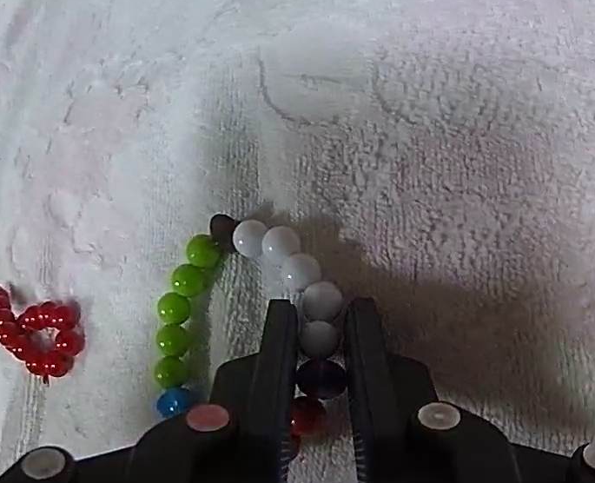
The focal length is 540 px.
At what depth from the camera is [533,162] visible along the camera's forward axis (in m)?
0.114

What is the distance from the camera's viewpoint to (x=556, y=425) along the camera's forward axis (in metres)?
0.095

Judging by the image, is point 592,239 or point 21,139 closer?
point 592,239

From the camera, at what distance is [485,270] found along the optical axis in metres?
0.114

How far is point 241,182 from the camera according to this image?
15.2 cm

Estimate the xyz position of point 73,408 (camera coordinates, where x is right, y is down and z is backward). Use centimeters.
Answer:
(-7.5, 5.8, -16.3)

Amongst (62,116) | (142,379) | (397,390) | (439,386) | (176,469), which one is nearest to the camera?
(176,469)

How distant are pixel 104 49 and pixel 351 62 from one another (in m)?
0.136

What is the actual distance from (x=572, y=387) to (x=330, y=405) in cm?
5.5

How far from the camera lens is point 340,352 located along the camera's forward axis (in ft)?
0.402

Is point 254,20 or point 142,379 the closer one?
point 142,379

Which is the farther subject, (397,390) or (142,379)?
(142,379)

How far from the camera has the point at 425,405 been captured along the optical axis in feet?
0.287

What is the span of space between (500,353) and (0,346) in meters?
0.192

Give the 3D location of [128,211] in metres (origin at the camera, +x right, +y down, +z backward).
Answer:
(-0.057, -0.009, -0.174)

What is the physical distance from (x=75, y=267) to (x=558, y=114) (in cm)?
16.2

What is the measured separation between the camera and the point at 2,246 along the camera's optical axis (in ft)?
0.708

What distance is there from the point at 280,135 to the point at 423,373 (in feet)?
0.268

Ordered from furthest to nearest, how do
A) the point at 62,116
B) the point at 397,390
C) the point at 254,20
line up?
the point at 62,116, the point at 254,20, the point at 397,390

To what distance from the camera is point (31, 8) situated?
31.0 cm

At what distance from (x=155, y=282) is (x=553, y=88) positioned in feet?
0.408

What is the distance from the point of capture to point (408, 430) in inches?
3.15

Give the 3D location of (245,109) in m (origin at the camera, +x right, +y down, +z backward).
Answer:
(-0.016, -0.040, -0.160)
